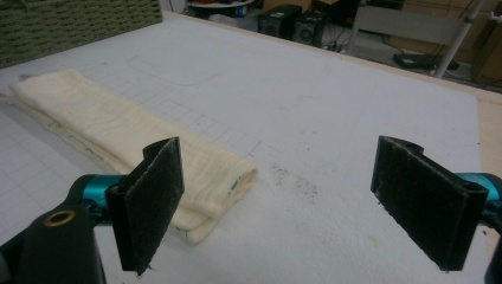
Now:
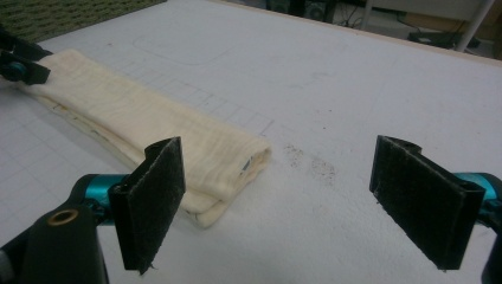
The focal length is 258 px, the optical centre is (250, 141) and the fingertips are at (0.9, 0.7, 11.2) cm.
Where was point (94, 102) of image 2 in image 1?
[90, 121]
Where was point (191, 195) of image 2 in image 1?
[182, 212]
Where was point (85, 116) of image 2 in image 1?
[81, 135]
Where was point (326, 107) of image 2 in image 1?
[310, 128]
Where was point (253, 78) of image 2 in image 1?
[243, 100]
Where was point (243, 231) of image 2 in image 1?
[230, 247]
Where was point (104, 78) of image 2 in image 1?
[100, 97]
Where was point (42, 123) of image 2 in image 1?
[36, 140]
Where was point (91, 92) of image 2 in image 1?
[87, 111]
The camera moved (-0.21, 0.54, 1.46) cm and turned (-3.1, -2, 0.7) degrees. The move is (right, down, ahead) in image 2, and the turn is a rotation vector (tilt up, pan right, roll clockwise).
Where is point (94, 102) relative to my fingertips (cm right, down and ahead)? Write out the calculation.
Same point in image 1: (90, 121)
Lens distortion: small
With the camera's turn undone = (90, 121) rotated by (3.1, 2, -0.7) degrees = (101, 109)
Parallax in x = 101 - 94 = 7 px, too small to triangulate
Depth: about 25.1 cm
Right of the camera: about -15.4 cm
Down from the camera: about -3.8 cm
From the fingertips = (right, down, depth) - fingertips = (-15.4, -3.8, 25.1) - (0.9, 0.7, 11.2) = (-16.3, -4.5, 13.9) cm
Between the fingers? no
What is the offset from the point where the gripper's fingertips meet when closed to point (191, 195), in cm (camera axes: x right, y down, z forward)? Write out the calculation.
Same point in image 1: (182, 212)
Lens distortion: small
With the camera's turn undone = (182, 212) rotated by (3.1, 2, -0.7) degrees = (193, 197)
Parallax in x = 193 - 191 = 2 px, too small to triangulate
Depth: about 17.6 cm
Right of the camera = (x - centre x) * depth / focal length = (191 - 250) * 17.6 / 258 = -4.0 cm
Down from the camera = (y - centre y) * depth / focal length = (195 - 141) * 17.6 / 258 = 3.7 cm
From the fingertips = (right, down, depth) - fingertips = (-4.0, 3.7, 17.6) - (0.9, 0.7, 11.2) = (-4.9, 3.0, 6.4) cm
Between the fingers? no
